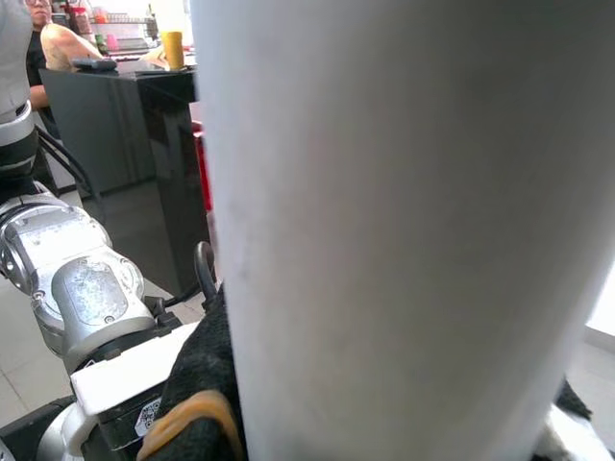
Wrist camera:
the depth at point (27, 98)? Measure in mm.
310 millimetres, roughly.
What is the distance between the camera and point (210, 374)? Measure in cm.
Depth: 6.5 centimetres.
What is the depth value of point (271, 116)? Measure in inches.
Point (271, 116) sits about 1.8 inches away.
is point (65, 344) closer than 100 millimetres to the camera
no
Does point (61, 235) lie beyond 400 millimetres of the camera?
no
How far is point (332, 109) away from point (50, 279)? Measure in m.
Looks like 0.276 metres.
